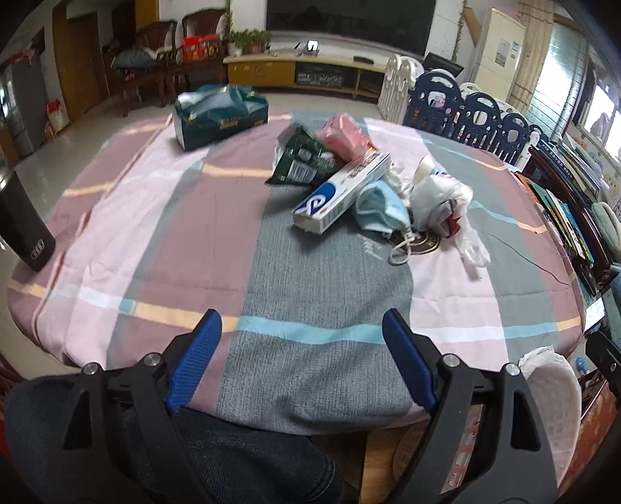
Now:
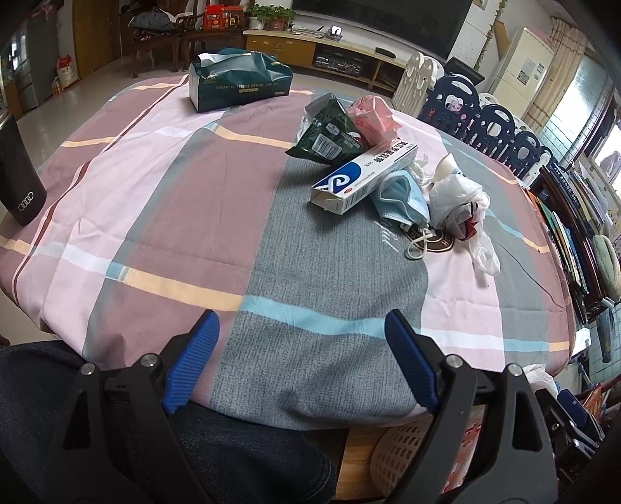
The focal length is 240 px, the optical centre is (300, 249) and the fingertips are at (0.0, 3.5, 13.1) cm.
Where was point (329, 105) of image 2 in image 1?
[297, 133]
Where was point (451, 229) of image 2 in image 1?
[435, 228]
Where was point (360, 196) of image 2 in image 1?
[337, 213]
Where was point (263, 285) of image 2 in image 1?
[256, 305]
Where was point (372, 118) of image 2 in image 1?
[341, 137]
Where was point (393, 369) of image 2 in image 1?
[385, 370]
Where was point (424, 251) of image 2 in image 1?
[408, 255]
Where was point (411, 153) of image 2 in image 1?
[384, 163]
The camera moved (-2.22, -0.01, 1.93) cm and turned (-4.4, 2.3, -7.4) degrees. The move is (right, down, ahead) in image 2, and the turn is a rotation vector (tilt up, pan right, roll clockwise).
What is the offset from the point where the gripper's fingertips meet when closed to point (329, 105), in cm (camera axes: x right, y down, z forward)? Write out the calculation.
In image 1: (297, 133)
Lens distortion: too large to triangulate
Depth ≈ 18.8 cm
Right of the camera ≈ 2.6 cm
Down from the camera ≈ -13.1 cm
Offset = (right, down, depth) − fingertips = (2.6, -13.1, 18.8) − (0.0, 3.5, 13.1) = (2.6, -16.6, 5.7) cm
Is that point where the fingertips would close? no
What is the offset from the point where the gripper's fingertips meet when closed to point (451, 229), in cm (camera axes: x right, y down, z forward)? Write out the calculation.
In image 1: (435, 228)
Lens distortion: too large to triangulate
Depth ≈ 23.5 cm
Right of the camera ≈ 17.4 cm
Down from the camera ≈ -2.3 cm
Offset = (right, down, depth) − fingertips = (17.4, -2.3, 23.5) − (0.0, 3.5, 13.1) = (17.4, -5.8, 10.4) cm
Is that point where the fingertips would close? no
